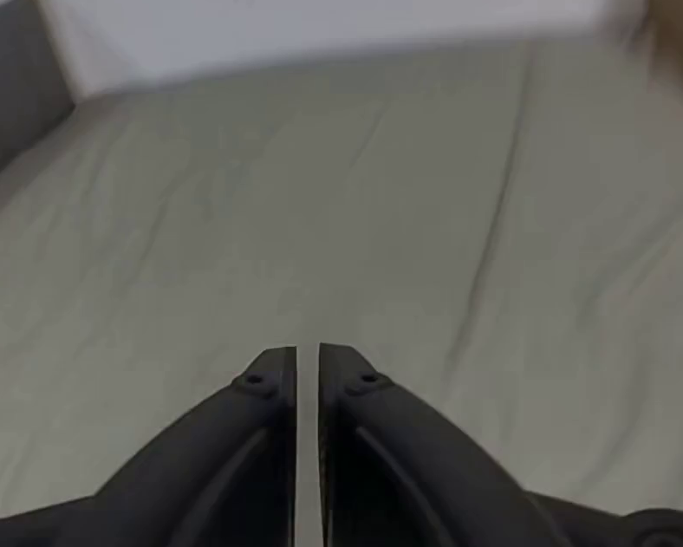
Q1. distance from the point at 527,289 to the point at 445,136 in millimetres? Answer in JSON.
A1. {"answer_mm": 312}

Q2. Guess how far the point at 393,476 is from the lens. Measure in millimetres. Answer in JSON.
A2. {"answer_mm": 76}

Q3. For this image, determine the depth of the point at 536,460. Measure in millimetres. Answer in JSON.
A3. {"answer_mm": 353}

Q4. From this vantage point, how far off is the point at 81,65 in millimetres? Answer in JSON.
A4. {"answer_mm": 1193}

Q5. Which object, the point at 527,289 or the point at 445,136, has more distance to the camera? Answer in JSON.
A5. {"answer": "point at 445,136"}

